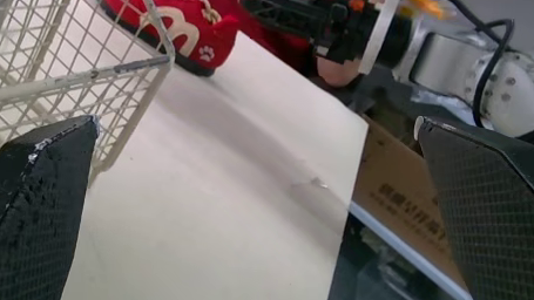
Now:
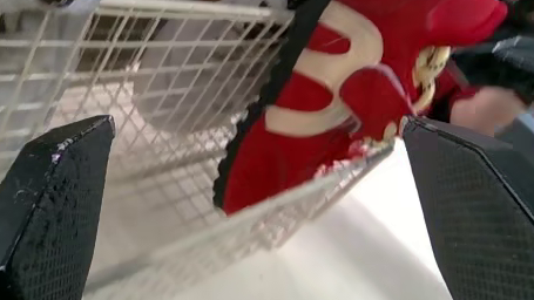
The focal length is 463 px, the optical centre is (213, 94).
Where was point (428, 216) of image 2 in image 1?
on the gripper
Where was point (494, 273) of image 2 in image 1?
on the gripper
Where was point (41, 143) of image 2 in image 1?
on the gripper
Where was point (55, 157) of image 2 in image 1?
on the gripper
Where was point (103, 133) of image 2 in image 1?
on the gripper
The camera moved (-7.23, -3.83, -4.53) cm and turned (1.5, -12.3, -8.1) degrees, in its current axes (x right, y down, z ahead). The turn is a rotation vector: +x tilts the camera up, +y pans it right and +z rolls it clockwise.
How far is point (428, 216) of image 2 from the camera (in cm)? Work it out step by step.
Same point in image 1: it moves with the camera, so can't triangulate
Estimated depth ≈ 9.0 cm
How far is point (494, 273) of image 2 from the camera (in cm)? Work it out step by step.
Same point in image 1: it moves with the camera, so can't triangulate
Estimated depth ≈ 6.8 cm
